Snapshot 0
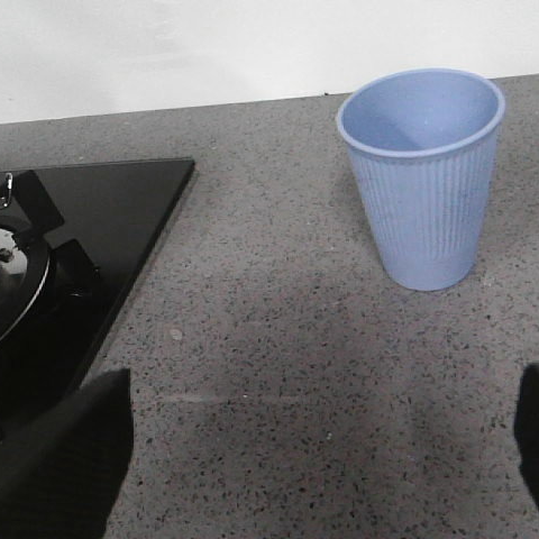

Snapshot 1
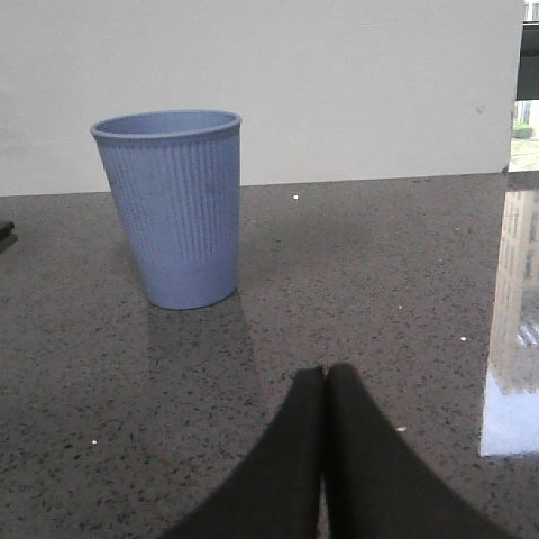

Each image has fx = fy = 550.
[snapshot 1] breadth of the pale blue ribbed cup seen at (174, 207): 6.7 cm
